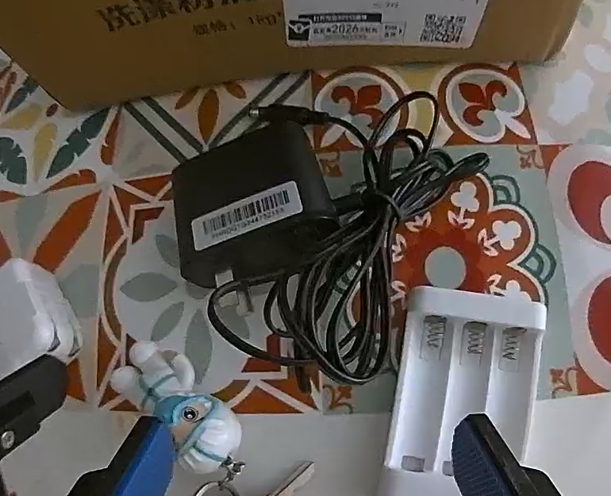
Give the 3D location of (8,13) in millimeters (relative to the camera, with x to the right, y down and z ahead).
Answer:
(-113, -93, 148)

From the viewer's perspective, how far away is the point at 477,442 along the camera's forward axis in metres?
0.098

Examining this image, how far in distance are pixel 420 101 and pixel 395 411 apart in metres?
0.125

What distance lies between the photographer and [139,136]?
0.212 meters

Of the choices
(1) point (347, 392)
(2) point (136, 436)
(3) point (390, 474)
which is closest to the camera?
(2) point (136, 436)

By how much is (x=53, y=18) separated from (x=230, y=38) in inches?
2.80

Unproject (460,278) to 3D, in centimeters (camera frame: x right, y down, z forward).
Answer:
(5.6, 1.1, 17.0)

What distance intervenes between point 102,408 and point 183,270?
69mm

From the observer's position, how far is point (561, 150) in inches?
7.08

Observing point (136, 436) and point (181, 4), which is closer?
point (136, 436)

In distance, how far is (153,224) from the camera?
7.71 inches

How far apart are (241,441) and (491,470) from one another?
10.0 centimetres

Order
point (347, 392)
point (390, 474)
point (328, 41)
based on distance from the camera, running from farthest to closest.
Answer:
point (328, 41)
point (347, 392)
point (390, 474)

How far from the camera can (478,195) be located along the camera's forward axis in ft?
0.587

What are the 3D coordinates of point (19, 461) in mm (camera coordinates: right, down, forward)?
(-126, 90, 172)

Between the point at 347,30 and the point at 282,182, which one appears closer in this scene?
the point at 282,182

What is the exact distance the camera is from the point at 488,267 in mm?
170

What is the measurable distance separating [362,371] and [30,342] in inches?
4.68

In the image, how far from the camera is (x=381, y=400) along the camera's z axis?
161 millimetres

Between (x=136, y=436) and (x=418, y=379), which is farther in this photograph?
(x=418, y=379)

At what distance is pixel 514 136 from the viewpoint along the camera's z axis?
185 mm

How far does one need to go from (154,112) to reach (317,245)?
0.373ft

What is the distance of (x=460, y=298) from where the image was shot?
0.498 feet
